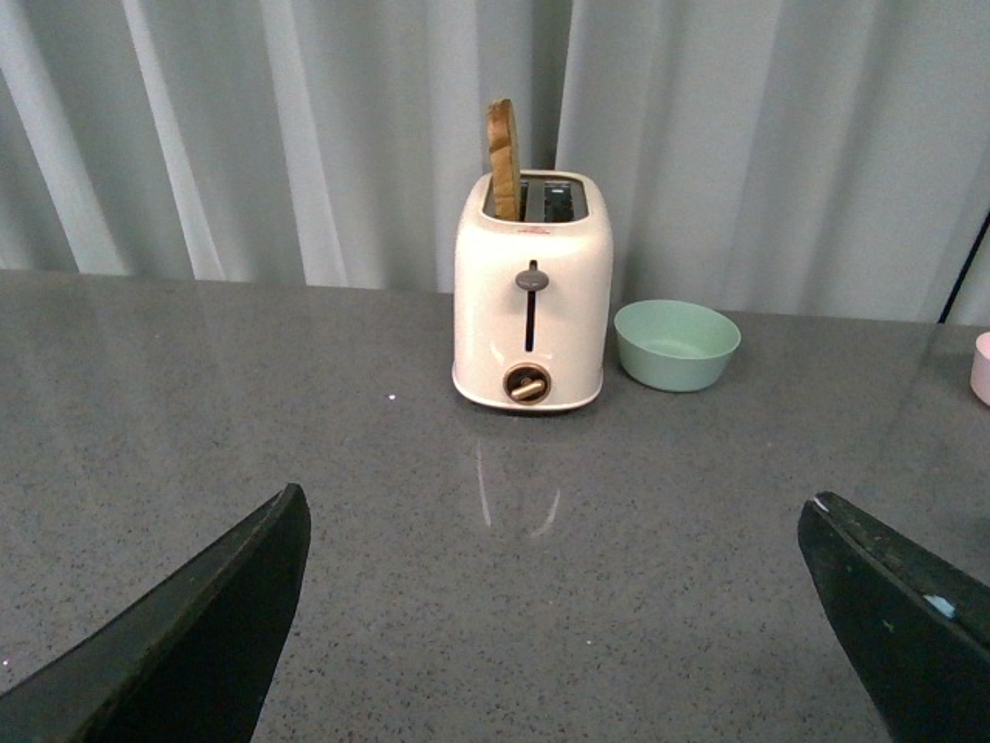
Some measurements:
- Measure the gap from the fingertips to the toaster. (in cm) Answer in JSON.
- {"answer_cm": 36.3}
